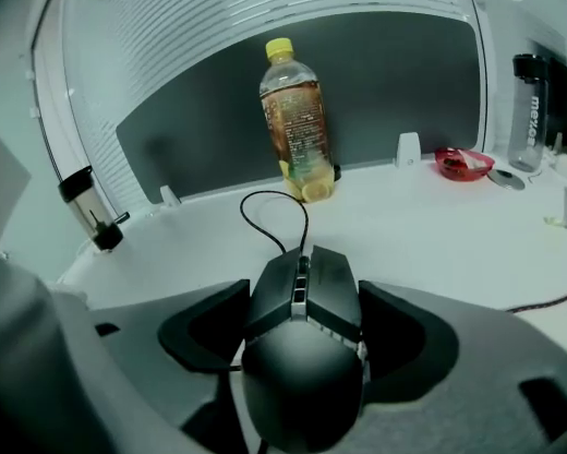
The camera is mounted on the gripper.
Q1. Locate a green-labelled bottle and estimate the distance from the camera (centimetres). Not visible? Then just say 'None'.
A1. None

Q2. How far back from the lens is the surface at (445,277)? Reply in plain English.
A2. 9.0 centimetres, roughly.

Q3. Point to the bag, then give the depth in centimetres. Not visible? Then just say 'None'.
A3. None

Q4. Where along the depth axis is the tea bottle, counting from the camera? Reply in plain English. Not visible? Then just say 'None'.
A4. The camera is 15.4 centimetres from the tea bottle.

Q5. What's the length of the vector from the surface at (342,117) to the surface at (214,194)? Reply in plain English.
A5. Estimated: 30.4 centimetres.

